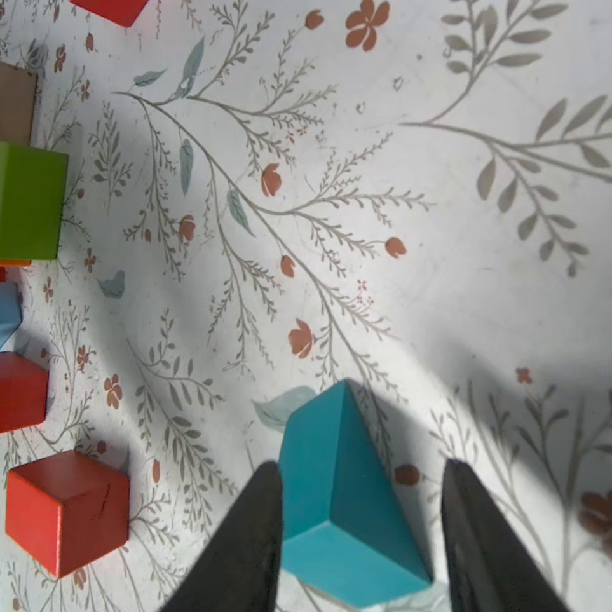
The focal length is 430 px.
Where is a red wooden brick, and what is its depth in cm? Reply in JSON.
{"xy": [70, 496], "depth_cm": 18.4}
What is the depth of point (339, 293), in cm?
14.0
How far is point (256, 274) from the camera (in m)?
0.162
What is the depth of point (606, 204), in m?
0.099
